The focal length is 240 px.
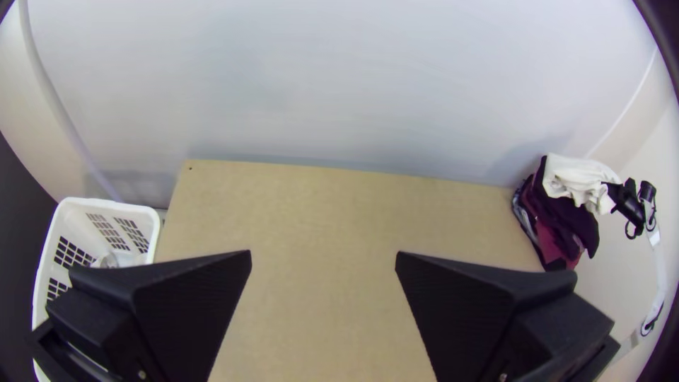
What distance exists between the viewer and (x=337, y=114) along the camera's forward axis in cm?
49.1

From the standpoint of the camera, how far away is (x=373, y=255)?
0.453 m

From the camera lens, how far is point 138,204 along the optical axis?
0.750 metres

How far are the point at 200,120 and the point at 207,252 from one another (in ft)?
0.937

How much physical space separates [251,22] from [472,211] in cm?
64.4

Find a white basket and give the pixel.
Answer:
[151,233]

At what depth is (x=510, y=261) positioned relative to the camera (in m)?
0.485

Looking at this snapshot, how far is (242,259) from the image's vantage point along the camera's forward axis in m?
0.096

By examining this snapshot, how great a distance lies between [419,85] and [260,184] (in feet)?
1.265

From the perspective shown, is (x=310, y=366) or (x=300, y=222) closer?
(x=310, y=366)

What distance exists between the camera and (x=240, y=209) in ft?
1.515

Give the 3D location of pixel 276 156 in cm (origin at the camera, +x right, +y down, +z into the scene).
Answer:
(-11.2, -9.6, 58.6)

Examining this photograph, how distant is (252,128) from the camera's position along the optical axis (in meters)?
0.508

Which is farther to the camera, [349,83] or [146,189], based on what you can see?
[146,189]

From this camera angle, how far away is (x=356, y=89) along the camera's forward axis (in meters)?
0.438

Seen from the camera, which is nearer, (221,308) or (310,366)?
(221,308)

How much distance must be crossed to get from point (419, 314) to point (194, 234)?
1.439 ft

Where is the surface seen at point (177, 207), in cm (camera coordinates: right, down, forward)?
(-29.9, 2.5, 44.0)
